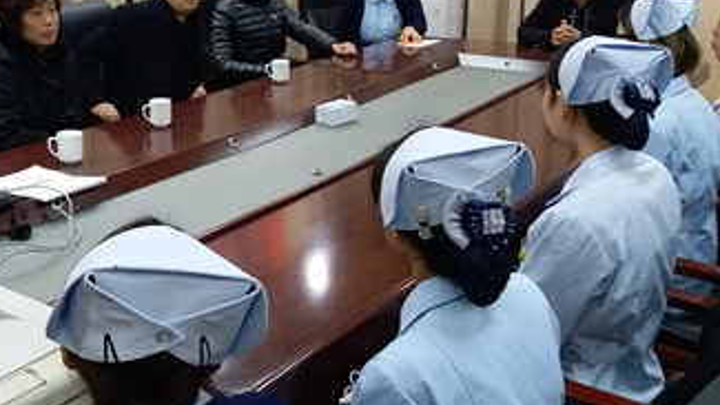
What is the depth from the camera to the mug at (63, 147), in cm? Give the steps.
Edges: (47, 146), (84, 146)
True size parallel to the image plane ≈ 11.1 cm
Size in the image = 84 - 47 = 37 px
Focal length ≈ 900 px
Depth = focal length × true size / size in the image = 900 × 11.1 / 37 = 270.0 cm
